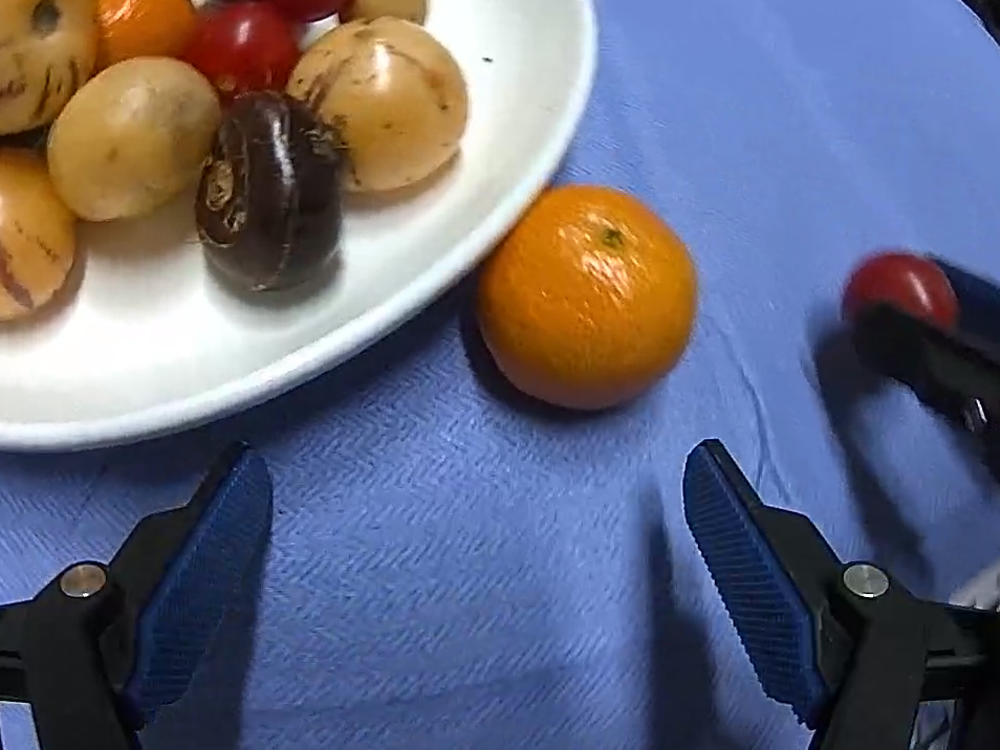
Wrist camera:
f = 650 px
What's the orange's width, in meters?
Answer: Width-wise, the orange comes in at 0.04 metres.
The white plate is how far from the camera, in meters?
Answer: Seen from the camera, the white plate lies at a depth of 0.14 metres.
